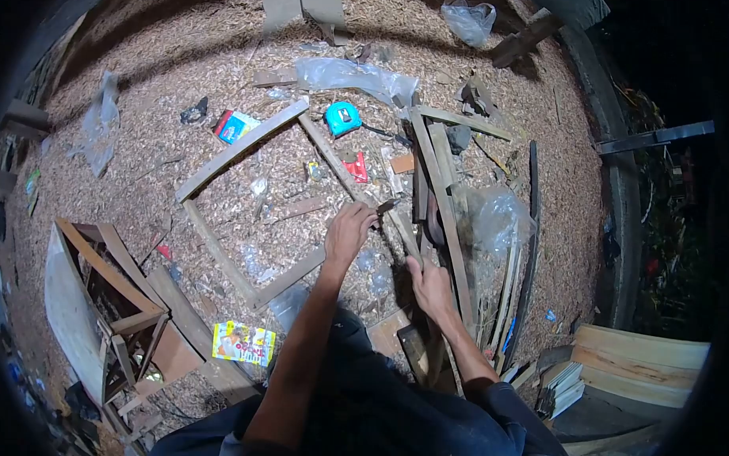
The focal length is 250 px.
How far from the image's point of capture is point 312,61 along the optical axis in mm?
510

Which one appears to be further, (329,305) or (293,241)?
(293,241)

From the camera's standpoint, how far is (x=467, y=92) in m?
0.589

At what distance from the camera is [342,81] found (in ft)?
1.718

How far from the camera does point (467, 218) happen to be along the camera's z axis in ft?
1.710

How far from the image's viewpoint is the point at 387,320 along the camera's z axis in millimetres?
560

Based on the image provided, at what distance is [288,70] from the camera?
0.486 m

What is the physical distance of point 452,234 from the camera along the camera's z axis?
52.1cm

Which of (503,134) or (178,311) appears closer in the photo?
(178,311)

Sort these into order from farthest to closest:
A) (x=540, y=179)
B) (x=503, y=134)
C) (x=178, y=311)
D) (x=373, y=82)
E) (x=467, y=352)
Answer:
(x=540, y=179)
(x=503, y=134)
(x=373, y=82)
(x=178, y=311)
(x=467, y=352)

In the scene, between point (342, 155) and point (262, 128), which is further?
point (342, 155)

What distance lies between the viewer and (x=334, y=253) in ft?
1.492

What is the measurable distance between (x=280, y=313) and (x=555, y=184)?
103.9 cm

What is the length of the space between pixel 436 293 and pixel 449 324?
0.195 ft

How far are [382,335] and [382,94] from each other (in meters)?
0.596

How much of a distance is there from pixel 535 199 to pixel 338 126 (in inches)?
26.26

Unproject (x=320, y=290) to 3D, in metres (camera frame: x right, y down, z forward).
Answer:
(-0.071, 0.103, 0.390)

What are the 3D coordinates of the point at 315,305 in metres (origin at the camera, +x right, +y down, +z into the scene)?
(-0.076, 0.121, 0.362)

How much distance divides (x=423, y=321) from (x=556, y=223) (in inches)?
27.44

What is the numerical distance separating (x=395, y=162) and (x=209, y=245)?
46.1cm

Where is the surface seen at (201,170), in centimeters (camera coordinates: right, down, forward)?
(-34.3, -12.3, 42.5)

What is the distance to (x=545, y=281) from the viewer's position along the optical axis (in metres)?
0.733

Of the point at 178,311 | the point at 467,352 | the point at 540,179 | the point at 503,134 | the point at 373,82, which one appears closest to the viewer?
the point at 467,352
